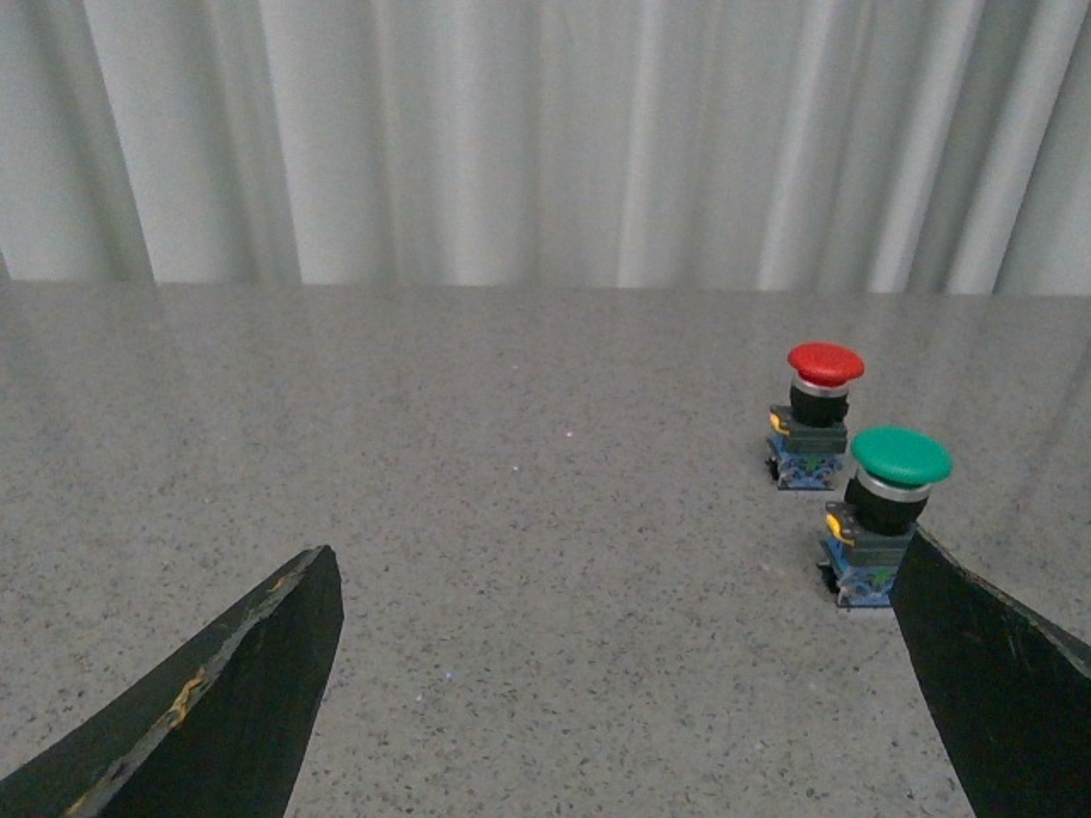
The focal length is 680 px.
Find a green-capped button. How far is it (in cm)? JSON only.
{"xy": [899, 455], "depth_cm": 27.6}
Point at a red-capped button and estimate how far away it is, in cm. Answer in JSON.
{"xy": [824, 365], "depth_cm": 34.9}
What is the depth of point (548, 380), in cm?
50.2
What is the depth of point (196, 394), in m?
0.478
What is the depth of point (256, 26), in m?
0.586
